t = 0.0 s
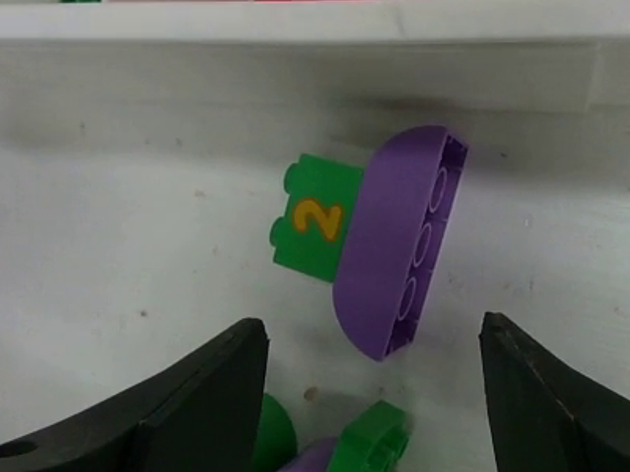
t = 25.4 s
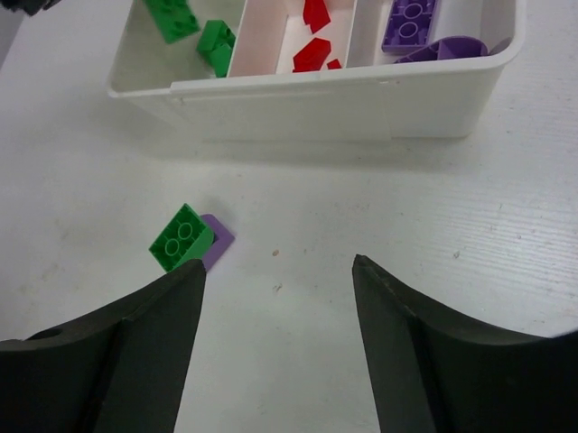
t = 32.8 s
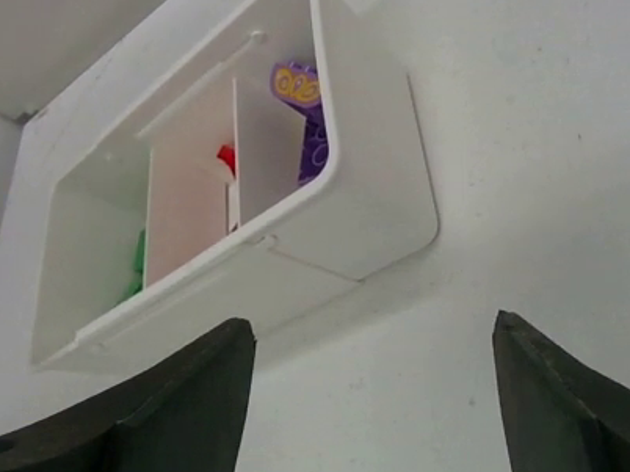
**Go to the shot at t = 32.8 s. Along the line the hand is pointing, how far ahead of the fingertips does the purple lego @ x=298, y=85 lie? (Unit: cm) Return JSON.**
{"estimate_cm": 20.9}

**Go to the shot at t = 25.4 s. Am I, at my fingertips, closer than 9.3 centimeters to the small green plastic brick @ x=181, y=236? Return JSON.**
{"estimate": false}

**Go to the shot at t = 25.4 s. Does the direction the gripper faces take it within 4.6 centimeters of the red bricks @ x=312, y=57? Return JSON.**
{"estimate": true}

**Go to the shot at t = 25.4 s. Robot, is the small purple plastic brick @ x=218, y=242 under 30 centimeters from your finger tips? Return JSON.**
{"estimate": true}

